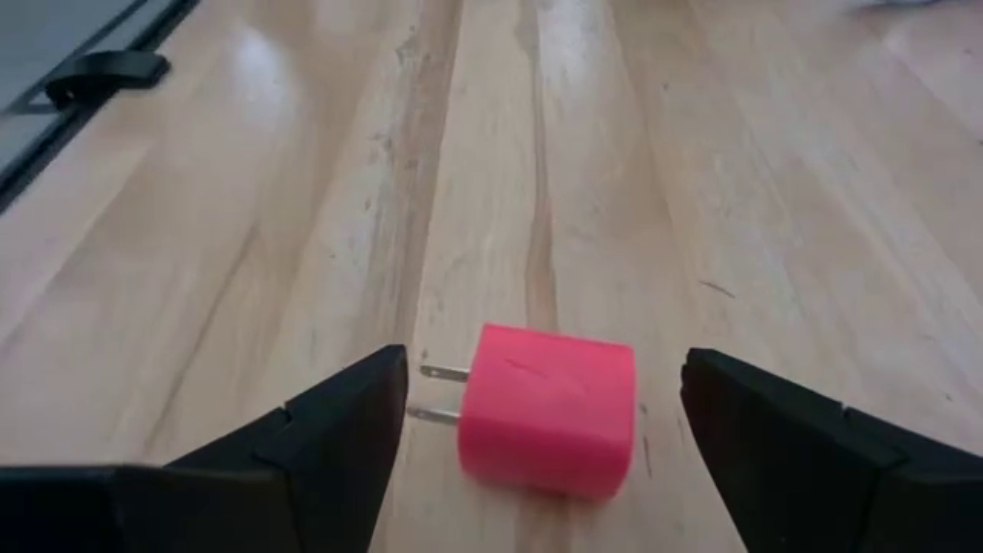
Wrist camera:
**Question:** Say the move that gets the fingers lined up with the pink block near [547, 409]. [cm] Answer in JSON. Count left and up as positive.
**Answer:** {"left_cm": -0.1, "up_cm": -0.6}

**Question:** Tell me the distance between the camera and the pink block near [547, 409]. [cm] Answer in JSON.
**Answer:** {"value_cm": 10.4}

